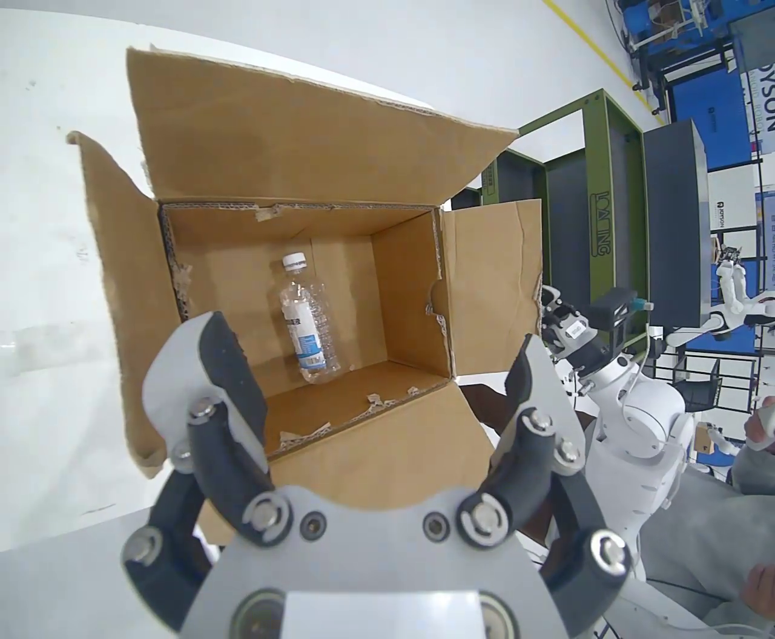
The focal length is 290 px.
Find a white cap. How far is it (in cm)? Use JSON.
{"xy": [292, 262], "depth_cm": 38.4}
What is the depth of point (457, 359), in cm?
40.6
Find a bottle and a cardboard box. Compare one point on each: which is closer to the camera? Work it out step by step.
Bottle: pixel (303, 298), depth ≈ 38.0 cm
Cardboard box: pixel (264, 165), depth ≈ 21.2 cm
Compare the depths: 21.2 < 38.0
Answer: cardboard box
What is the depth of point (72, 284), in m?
0.296
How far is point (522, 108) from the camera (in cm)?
178.2
